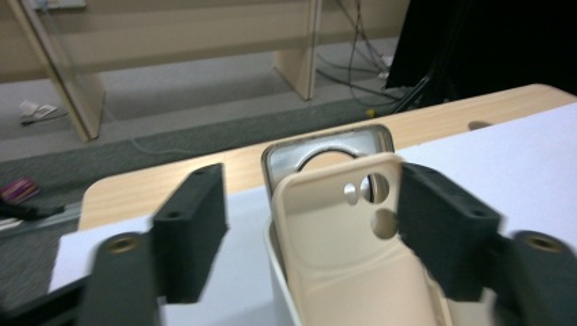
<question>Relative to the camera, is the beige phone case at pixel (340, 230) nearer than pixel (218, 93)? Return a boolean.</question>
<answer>True</answer>
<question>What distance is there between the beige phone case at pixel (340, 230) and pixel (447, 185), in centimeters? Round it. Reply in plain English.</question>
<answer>Between the beige phone case at pixel (340, 230) and pixel (447, 185), the distance is 8 cm.</answer>
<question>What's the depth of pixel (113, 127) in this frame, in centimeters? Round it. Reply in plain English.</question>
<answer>In camera coordinates, pixel (113, 127) has a depth of 158 cm.</answer>
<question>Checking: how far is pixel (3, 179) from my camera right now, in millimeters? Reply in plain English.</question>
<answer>Seen from the camera, pixel (3, 179) lies at a depth of 1264 mm.</answer>
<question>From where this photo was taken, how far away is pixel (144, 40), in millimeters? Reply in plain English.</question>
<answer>In this image, the depth of pixel (144, 40) is roughly 1311 mm.</answer>
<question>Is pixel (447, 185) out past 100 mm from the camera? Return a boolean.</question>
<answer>False</answer>
